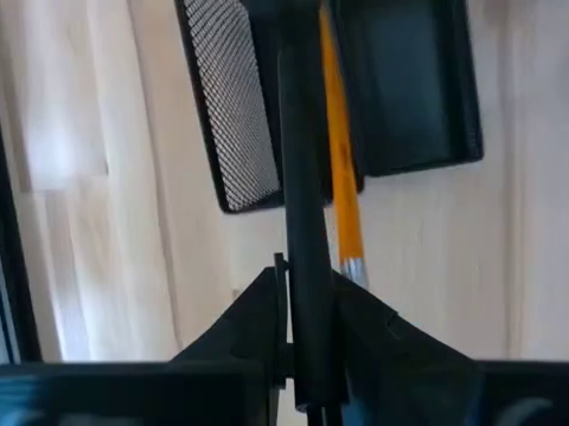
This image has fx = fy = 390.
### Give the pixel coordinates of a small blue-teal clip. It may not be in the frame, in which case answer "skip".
skip

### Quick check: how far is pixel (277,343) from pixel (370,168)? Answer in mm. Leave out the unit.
160

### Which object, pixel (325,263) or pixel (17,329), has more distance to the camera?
pixel (17,329)

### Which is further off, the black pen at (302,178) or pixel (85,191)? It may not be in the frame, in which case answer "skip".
pixel (85,191)

